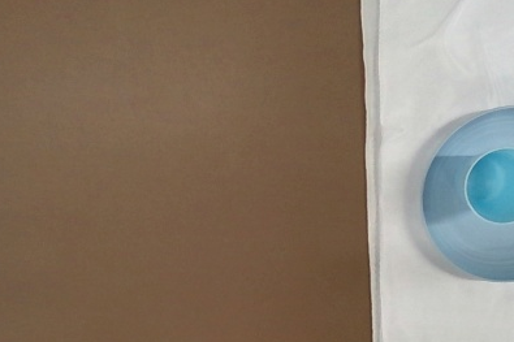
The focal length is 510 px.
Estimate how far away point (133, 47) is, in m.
0.575
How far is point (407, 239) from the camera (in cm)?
59.8
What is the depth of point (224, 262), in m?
0.617
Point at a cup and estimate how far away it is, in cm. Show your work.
Position in the image: (504, 184)
Endpoints: (505, 150), (505, 223)
Span in pixels = 223 − 150 = 73 px
Real span ≈ 8.3 cm
Distance from the camera = focal length × real span ÷ span in pixels = 510 × 8.3 ÷ 73 = 58.0 cm
